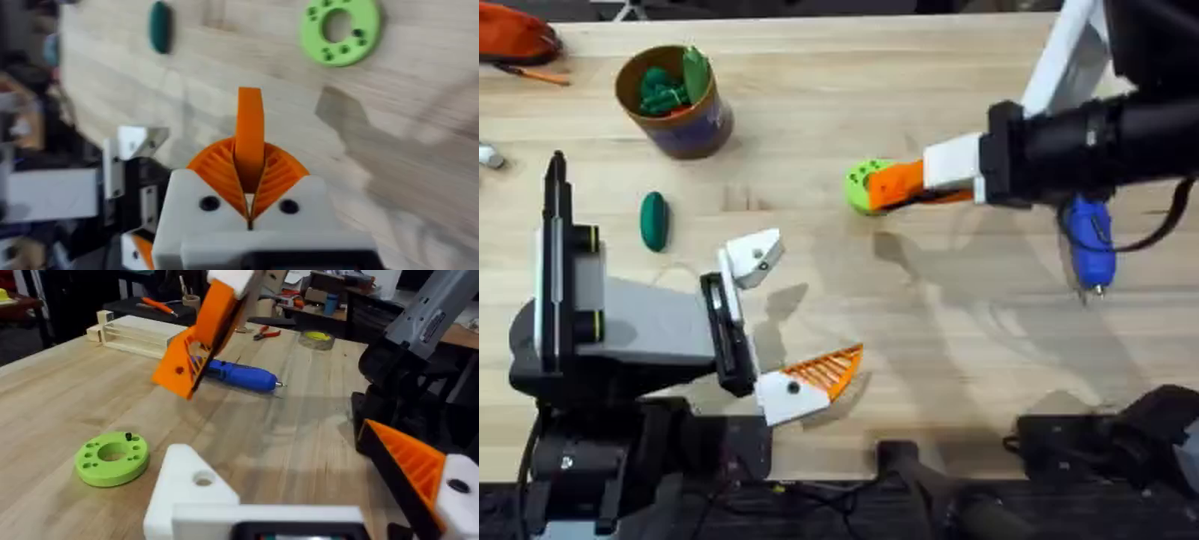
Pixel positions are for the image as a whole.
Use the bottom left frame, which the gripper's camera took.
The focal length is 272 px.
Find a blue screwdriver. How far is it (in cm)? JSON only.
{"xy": [243, 375], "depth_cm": 54.7}
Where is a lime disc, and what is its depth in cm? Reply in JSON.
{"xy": [112, 457], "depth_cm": 37.1}
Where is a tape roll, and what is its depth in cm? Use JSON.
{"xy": [318, 339], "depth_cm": 81.0}
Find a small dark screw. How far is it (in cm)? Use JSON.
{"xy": [128, 436], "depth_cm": 37.4}
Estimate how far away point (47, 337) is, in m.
1.929
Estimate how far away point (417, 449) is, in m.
0.169
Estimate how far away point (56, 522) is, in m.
0.290
